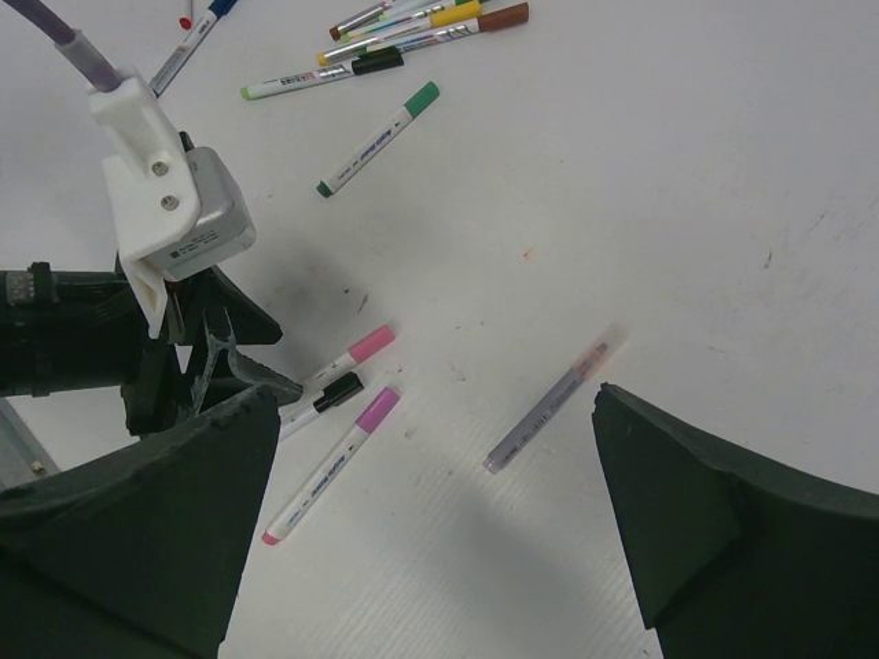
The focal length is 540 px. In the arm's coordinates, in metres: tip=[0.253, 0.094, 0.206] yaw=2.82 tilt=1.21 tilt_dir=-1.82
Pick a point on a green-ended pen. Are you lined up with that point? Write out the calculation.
Green-ended pen: at (429, 95)
Going straight down, the gripper lands at: (498, 458)
Offset right in the picture ≈ -0.045 m
Offset up in the picture ≈ 0.277 m
Picture right, in the arm's axes = (cos(yaw), sin(yaw)) = (cos(2.82), sin(2.82)) = (-0.949, 0.316)
Picture up, in the arm's axes = (-sin(yaw), cos(yaw)) = (-0.316, -0.949)
Move = offset right × picture right + offset up × picture up = -0.045 × (-0.949, 0.316) + 0.277 × (-0.316, -0.949) = (-0.045, -0.277) m
Target = tip + move = (0.253, 0.094) + (-0.045, -0.277) = (0.208, -0.183) m
Length of the move = √((-0.045)² + (-0.277)²) = 0.281 m
Lined up (within 0.02 m)? 0.281 ≥ 0.02, so no
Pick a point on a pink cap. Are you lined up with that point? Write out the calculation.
Pink cap: at (379, 408)
Going straight down, the gripper lands at: (498, 458)
Offset right in the picture ≈ -0.075 m
Offset up in the picture ≈ 0.033 m
Picture right, in the arm's axes = (cos(yaw), sin(yaw)) = (cos(2.82), sin(2.82)) = (-0.949, 0.316)
Picture up, in the arm's axes = (-sin(yaw), cos(yaw)) = (-0.316, -0.949)
Move = offset right × picture right + offset up × picture up = -0.075 × (-0.949, 0.316) + 0.033 × (-0.316, -0.949) = (0.061, -0.055) m
Target = tip + move = (0.253, 0.094) + (0.061, -0.055) = (0.314, 0.039) m
Length of the move = √(0.061² + (-0.055)²) = 0.082 m
Lined up (within 0.02 m)? 0.082 ≥ 0.02, so no
